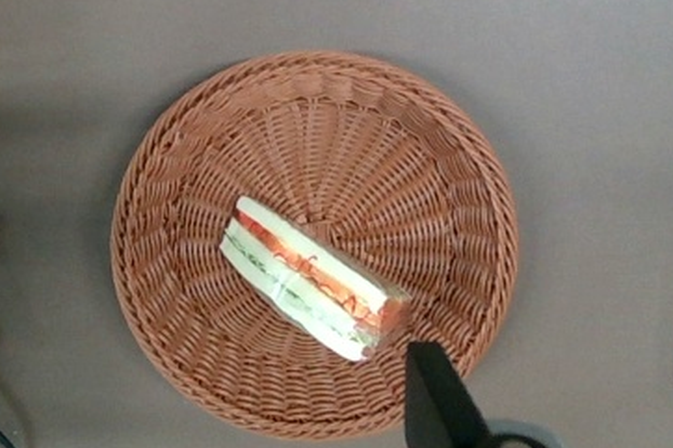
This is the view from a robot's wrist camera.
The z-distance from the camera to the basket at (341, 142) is 545 millimeters.
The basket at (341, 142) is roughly 289 millimeters across.
